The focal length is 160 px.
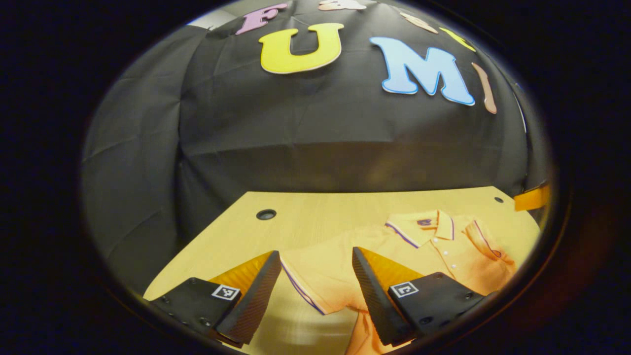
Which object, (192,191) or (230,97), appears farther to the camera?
(192,191)

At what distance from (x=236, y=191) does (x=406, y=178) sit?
66.0 cm

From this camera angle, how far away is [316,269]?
229 millimetres

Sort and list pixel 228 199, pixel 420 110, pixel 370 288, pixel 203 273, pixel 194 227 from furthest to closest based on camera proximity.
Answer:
pixel 194 227, pixel 228 199, pixel 420 110, pixel 203 273, pixel 370 288

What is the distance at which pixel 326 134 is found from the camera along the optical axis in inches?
18.88

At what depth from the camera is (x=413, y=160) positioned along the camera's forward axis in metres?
0.472

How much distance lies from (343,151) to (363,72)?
33.1 cm

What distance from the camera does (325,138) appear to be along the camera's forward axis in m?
0.484

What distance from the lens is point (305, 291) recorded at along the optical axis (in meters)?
0.184

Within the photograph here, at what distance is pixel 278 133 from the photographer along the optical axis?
49.9cm

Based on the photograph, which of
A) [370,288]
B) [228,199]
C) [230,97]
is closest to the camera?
[370,288]

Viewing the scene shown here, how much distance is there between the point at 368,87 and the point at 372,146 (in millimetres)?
232

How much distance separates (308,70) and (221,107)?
373 mm

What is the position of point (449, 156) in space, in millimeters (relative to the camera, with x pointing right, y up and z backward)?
(484, 102, -409)

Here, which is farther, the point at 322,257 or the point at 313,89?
the point at 313,89

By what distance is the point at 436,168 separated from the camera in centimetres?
44.9

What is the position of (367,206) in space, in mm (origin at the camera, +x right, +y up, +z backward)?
(147, -81, -421)

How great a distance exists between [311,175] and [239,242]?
13.15 inches

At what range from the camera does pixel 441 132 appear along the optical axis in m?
0.397

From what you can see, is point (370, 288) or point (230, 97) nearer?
point (370, 288)

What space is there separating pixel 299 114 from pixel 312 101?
6.6 centimetres

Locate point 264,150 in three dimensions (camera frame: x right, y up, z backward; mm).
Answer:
(-177, 125, -524)

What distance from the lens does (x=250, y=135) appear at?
20.18 inches
